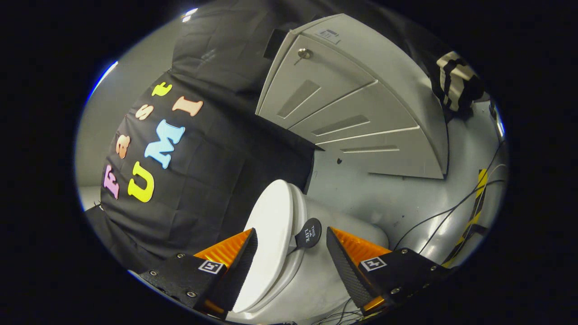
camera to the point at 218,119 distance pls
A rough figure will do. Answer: The depth is 97 centimeters.
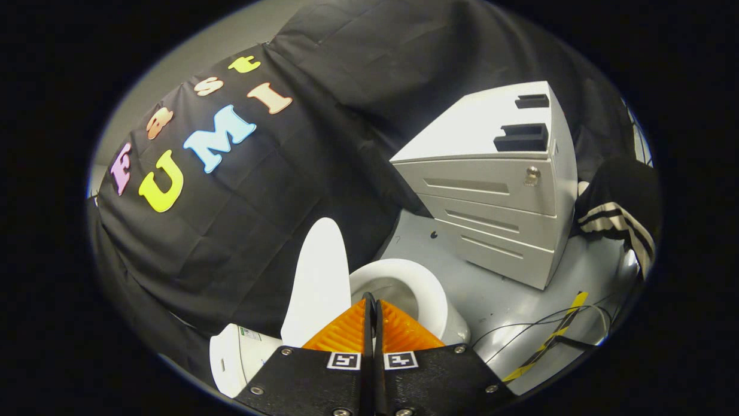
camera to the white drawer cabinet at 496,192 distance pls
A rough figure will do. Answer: The depth is 28 centimeters.
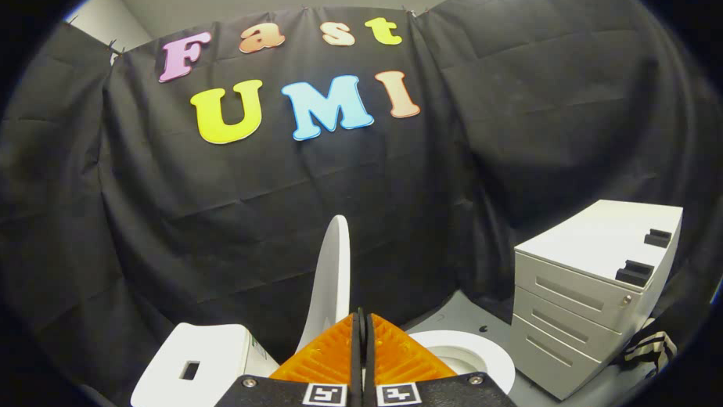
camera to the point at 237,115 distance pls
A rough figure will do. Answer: The depth is 94 centimeters.
